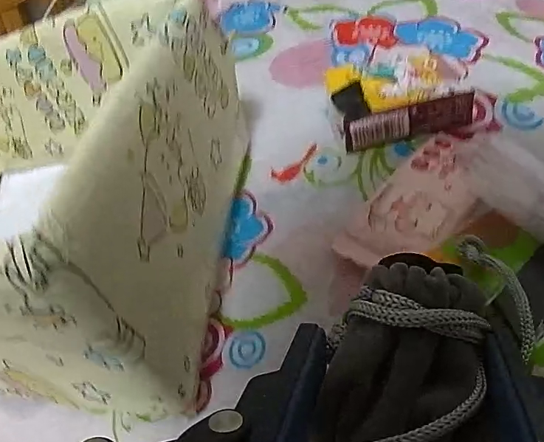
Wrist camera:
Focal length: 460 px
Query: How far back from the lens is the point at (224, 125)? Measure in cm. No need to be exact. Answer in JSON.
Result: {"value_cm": 21}
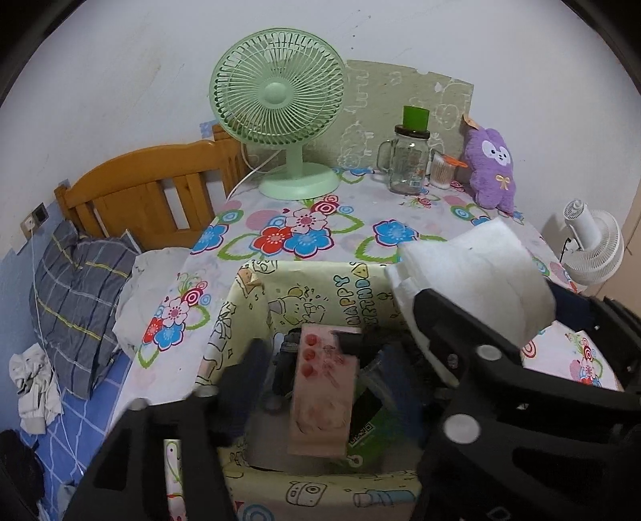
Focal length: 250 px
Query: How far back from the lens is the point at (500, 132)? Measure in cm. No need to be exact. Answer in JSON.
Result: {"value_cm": 44}
